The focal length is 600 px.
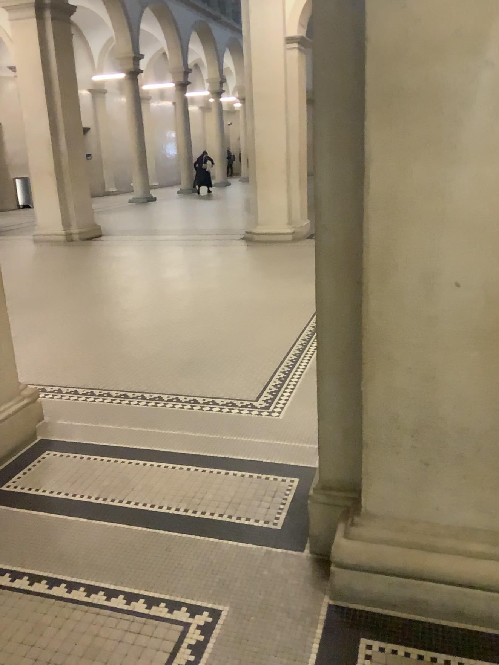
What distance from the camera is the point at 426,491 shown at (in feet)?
6.46

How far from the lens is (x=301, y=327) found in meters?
4.95

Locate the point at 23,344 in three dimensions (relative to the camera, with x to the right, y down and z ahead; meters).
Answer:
(-1.80, 0.10, 4.76)

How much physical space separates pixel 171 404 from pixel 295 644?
6.55ft

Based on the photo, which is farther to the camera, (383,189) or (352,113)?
(352,113)

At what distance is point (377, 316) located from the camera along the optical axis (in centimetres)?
184

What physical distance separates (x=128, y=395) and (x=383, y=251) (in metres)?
2.46

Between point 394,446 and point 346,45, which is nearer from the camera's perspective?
point 346,45

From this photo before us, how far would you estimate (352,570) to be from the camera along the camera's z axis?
2.05 meters

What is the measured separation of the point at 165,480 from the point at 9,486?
0.74 m

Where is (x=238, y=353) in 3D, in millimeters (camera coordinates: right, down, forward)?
(-79, 159, 4545)

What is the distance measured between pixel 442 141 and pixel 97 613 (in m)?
1.86

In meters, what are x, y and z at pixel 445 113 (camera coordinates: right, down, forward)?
(0.53, -0.60, 1.62)

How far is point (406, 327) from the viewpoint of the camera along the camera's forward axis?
1.84 m

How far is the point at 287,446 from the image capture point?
3144 mm

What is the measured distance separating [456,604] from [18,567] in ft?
5.17

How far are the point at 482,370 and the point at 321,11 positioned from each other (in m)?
1.26

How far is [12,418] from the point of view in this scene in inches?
125

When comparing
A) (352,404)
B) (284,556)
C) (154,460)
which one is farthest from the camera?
(154,460)

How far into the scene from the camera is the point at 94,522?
101 inches

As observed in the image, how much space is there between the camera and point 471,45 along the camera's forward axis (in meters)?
1.55

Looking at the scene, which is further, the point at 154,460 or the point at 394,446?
the point at 154,460

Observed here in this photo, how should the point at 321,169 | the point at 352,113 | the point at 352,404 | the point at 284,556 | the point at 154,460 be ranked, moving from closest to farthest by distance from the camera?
the point at 352,113, the point at 321,169, the point at 352,404, the point at 284,556, the point at 154,460
